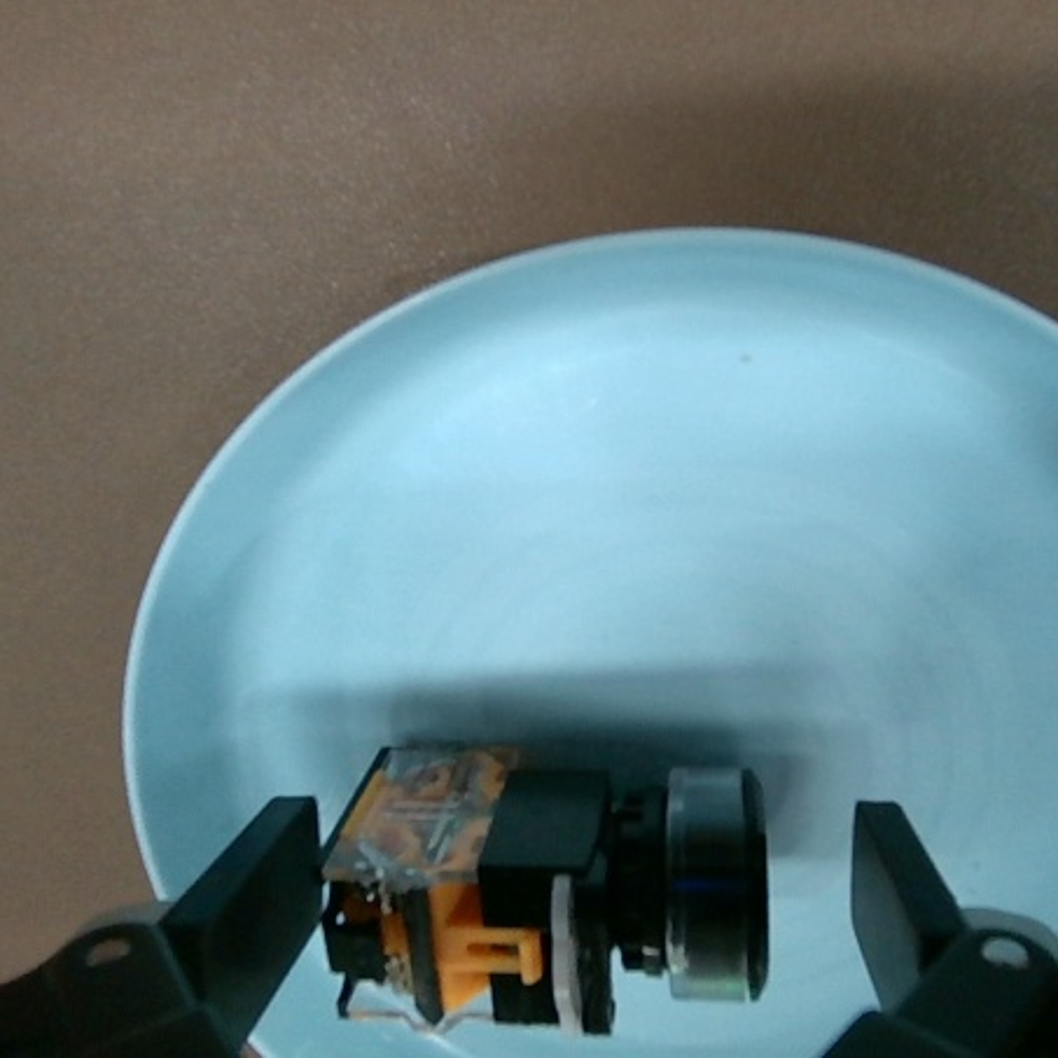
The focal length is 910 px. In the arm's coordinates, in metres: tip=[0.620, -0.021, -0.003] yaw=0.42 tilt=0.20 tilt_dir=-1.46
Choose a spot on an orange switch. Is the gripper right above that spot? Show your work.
Orange switch: pixel (531, 886)
Where the gripper would land: (585, 849)
Offset right in the image ~ -0.004 m
Offset up in the image ~ 0.018 m, after correcting for the viewing angle (in raw pixels, the point is below the landing spot)
Image right, in the arm's axes = (cos(yaw), sin(yaw)) = (cos(0.42), sin(0.42)) = (0.913, 0.408)
Image up, in the arm's axes = (-sin(yaw), cos(yaw)) = (-0.408, 0.913)
Move = offset right * image right + offset up * image up = -0.004 * (0.913, 0.408) + 0.018 * (-0.408, 0.913) = (-0.011, 0.015) m
New position = tip + move = (0.620, -0.021) + (-0.011, 0.015) = (0.609, -0.006) m
Length of the move = sqrt((-0.011)**2 + 0.015**2) = 0.019 m
Lined up (within 0.02 m)? 0.019 < 0.02, so yes
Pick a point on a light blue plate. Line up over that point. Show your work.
Light blue plate: pixel (823, 524)
Where the gripper would land: (585, 849)
Offset right in the image ~ 0.039 m
Offset up in the image ~ 0.063 m
Image right, in the arm's axes = (cos(yaw), sin(yaw)) = (cos(0.42), sin(0.42)) = (0.913, 0.408)
Image up, in the arm's axes = (-sin(yaw), cos(yaw)) = (-0.408, 0.913)
Move = offset right * image right + offset up * image up = 0.039 * (0.913, 0.408) + 0.063 * (-0.408, 0.913) = (0.010, 0.073) m
New position = tip + move = (0.620, -0.021) + (0.010, 0.073) = (0.630, 0.052) m
Length of the move = sqrt(0.010**2 + 0.073**2) = 0.074 m
Already lined up (within 0.02 m)? 0.074 >= 0.02, so no
